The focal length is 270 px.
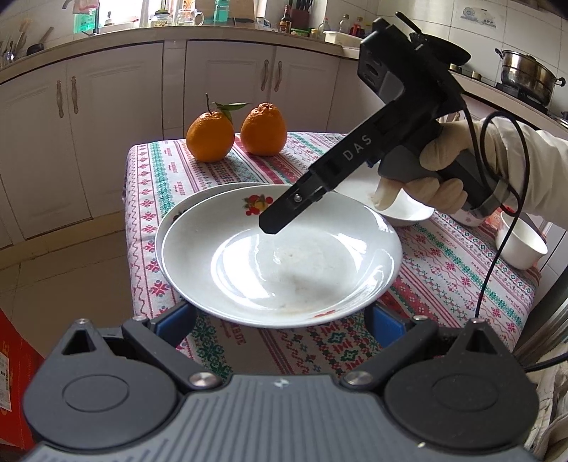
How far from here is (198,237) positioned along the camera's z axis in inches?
7.69

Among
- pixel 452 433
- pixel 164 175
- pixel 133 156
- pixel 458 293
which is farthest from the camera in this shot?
pixel 133 156

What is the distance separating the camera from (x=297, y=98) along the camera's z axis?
1145 millimetres

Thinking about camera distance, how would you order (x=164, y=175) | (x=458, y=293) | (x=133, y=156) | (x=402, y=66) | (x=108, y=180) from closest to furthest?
(x=402, y=66), (x=458, y=293), (x=164, y=175), (x=133, y=156), (x=108, y=180)

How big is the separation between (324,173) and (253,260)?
8.1 cm

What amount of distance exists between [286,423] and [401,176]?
0.203m

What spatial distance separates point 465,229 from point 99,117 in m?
1.138

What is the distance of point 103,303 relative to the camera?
0.780 m

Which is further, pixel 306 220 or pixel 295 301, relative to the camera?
pixel 306 220

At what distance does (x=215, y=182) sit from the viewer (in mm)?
358

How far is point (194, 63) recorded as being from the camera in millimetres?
811

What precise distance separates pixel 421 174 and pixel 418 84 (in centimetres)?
7.5

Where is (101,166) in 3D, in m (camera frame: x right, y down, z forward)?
(-0.716, -0.290, 0.851)

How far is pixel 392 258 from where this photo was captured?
0.161 metres

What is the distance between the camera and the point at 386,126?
0.145m

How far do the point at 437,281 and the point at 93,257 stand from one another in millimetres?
1179

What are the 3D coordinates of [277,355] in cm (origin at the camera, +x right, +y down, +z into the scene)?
(-0.2, 8.4, 17.8)

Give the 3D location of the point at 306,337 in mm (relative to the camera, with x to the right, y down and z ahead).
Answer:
(19, 76, 193)

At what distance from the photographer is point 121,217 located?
1.030 m

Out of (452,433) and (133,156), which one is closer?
(452,433)

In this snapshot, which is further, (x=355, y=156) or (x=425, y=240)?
(x=425, y=240)

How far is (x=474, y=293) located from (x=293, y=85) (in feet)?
3.801

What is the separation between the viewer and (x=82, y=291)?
794mm
